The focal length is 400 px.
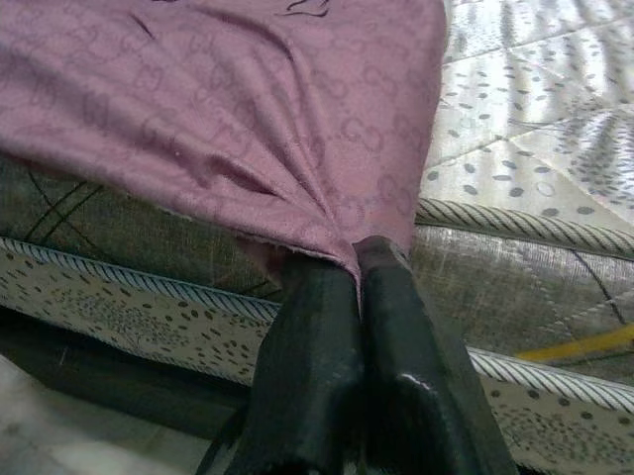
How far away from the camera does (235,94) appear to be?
14.6 cm

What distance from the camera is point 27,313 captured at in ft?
1.164

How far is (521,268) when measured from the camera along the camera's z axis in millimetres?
181

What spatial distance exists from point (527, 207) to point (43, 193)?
0.255 m

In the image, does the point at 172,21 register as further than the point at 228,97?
Yes

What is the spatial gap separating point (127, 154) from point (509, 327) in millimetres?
181

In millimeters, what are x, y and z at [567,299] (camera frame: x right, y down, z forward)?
(112, 29, 180)

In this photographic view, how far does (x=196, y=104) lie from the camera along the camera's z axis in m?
0.142

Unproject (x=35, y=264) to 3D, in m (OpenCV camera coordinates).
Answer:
(-0.188, 0.021, 0.270)

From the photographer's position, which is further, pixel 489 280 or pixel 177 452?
pixel 177 452

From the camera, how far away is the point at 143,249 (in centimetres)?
22.8

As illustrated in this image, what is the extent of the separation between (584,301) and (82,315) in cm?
33.3

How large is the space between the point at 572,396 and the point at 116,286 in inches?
10.37

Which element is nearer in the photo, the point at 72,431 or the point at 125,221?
the point at 125,221

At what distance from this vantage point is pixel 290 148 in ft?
0.392

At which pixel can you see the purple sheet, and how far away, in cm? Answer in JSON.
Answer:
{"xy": [218, 110], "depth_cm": 14.0}

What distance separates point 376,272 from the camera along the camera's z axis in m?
0.073

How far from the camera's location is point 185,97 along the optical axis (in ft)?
0.478
